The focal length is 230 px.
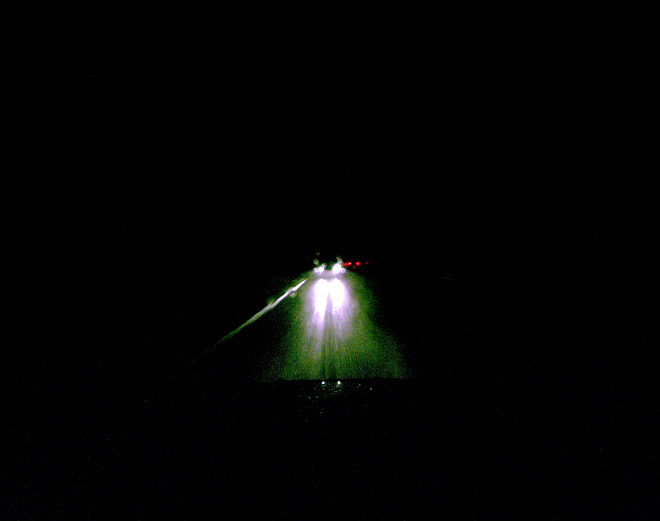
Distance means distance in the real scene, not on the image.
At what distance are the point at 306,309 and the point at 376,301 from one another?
2.88m

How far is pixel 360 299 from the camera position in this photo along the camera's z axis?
9737mm

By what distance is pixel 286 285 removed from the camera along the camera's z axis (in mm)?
14682

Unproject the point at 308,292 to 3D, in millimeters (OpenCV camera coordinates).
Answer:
(-1234, 1585, 12557)

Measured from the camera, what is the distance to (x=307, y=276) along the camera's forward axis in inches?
875

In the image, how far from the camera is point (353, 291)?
40.5 ft

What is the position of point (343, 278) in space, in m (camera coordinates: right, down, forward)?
(1.09, 1.39, 21.08)

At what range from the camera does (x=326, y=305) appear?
345 inches

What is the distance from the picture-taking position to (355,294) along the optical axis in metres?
10.9

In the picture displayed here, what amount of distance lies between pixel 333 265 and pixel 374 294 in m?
13.0

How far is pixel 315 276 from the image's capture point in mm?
24544

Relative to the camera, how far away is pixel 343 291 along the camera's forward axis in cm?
1213

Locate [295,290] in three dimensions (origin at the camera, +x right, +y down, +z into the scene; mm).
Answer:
(-2060, 1571, 13453)

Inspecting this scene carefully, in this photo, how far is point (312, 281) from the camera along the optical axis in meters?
18.5

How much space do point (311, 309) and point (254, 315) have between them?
2038mm
